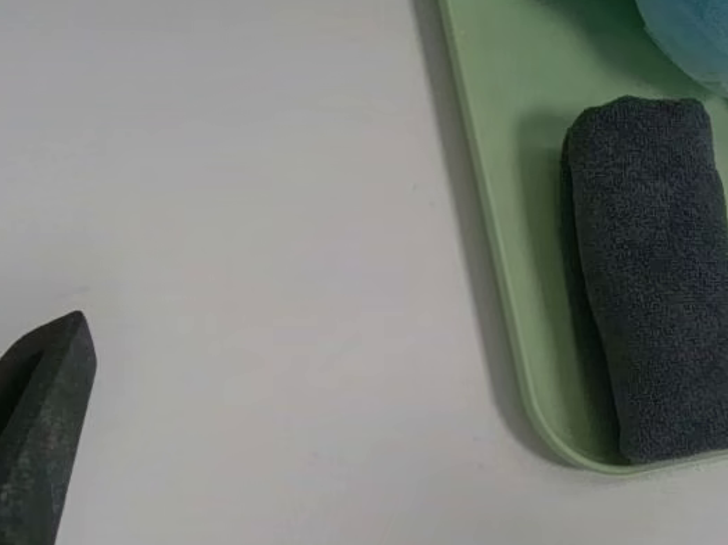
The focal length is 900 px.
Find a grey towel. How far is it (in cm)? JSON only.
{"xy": [648, 196], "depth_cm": 30.6}
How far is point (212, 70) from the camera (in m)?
0.32
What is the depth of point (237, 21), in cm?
33.0
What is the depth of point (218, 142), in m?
0.32
